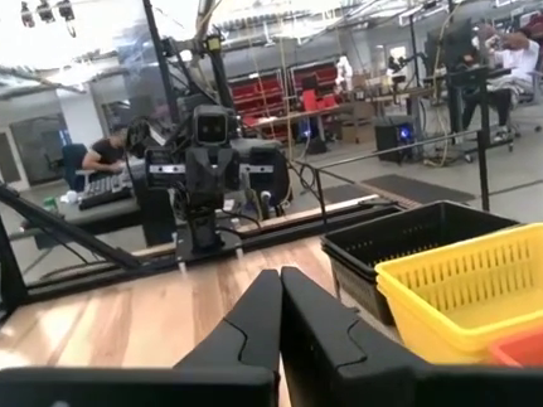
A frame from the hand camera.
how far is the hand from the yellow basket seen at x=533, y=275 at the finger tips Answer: Roughly 332 millimetres
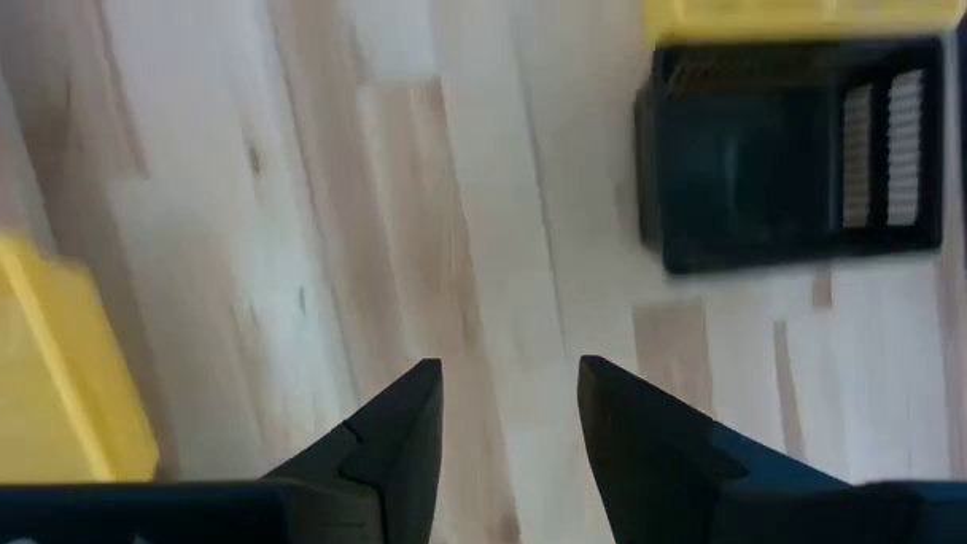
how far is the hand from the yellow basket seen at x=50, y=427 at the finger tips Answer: Roughly 219 millimetres
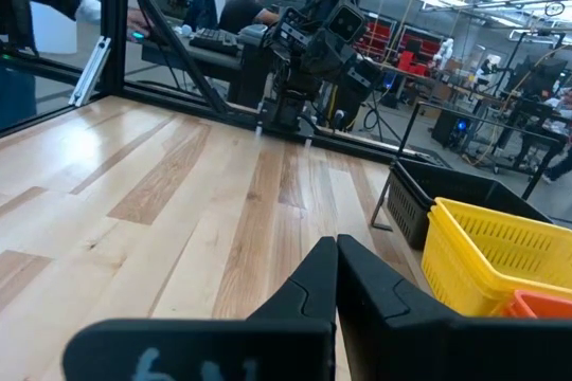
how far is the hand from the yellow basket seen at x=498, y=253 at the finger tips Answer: Roughly 302 millimetres
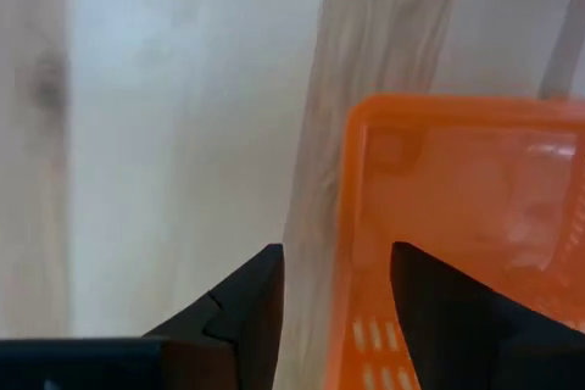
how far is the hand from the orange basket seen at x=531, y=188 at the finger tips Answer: Roughly 105 millimetres
